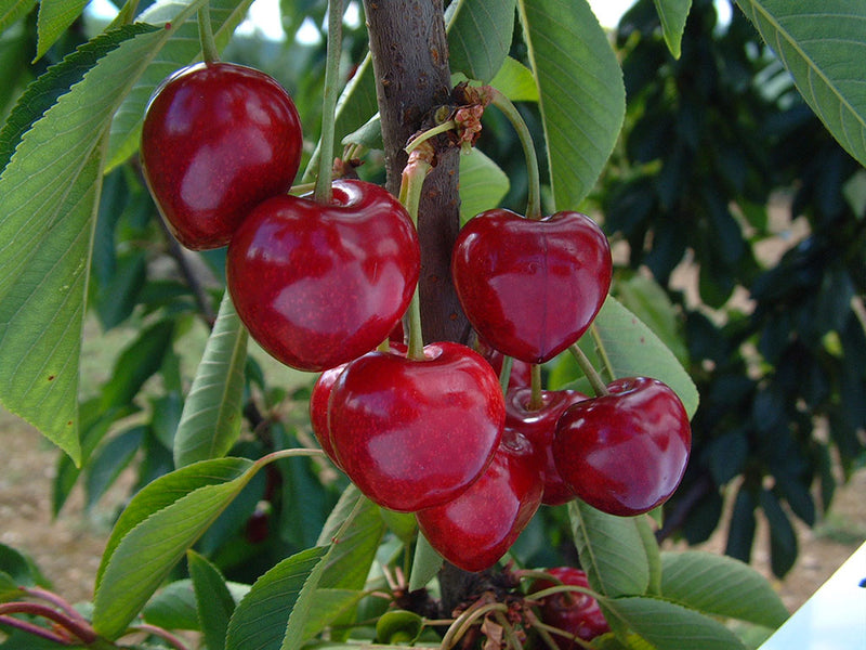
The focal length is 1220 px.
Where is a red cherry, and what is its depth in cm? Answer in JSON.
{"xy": [324, 273], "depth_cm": 16.4}
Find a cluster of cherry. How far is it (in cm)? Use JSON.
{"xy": [366, 297], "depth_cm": 16.5}
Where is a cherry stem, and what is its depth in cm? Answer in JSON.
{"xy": [410, 205], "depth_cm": 17.8}
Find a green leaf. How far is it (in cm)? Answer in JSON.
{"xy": [158, 549], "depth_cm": 21.1}
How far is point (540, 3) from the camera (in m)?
0.218
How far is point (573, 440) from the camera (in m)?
0.196
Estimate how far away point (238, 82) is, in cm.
17.4
